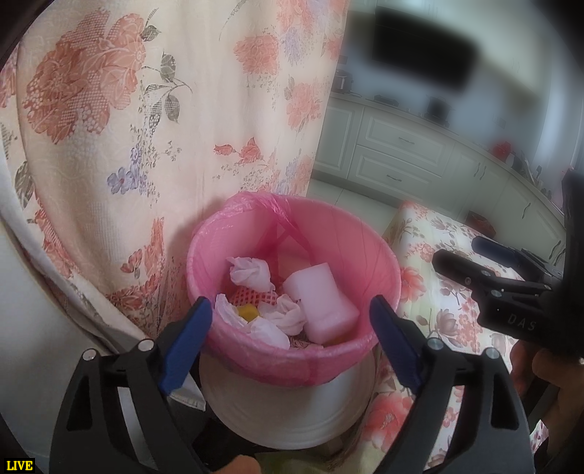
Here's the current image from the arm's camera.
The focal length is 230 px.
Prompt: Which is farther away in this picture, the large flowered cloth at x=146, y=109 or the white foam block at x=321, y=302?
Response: the white foam block

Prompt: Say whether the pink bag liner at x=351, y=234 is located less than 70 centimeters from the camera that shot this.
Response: yes

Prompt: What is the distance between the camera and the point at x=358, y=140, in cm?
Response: 156 centimeters

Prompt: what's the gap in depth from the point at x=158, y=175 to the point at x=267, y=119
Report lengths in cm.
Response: 12 centimeters

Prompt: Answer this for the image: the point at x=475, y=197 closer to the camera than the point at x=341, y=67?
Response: yes

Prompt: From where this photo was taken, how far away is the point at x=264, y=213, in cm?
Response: 32 centimeters

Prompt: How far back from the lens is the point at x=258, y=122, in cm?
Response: 30 centimeters

